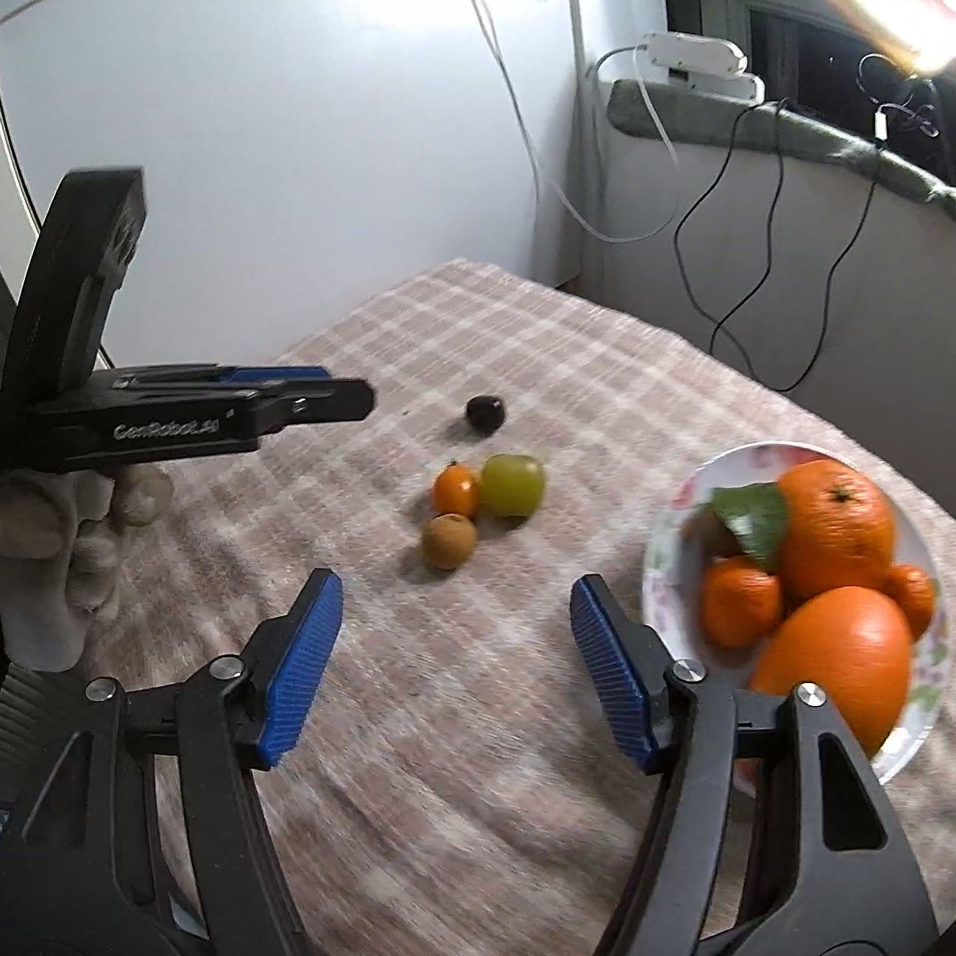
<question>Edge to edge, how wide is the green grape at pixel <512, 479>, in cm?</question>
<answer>3 centimeters</answer>
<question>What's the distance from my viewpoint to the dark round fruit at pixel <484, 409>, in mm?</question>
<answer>261 millimeters</answer>
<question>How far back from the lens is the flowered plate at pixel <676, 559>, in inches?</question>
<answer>7 inches</answer>
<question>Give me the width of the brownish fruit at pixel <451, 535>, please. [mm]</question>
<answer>25 millimeters</answer>
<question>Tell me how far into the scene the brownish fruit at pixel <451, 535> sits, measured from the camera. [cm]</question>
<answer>20 centimeters</answer>
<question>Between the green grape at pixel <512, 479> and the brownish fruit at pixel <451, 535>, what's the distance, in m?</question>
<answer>0.04 meters</answer>
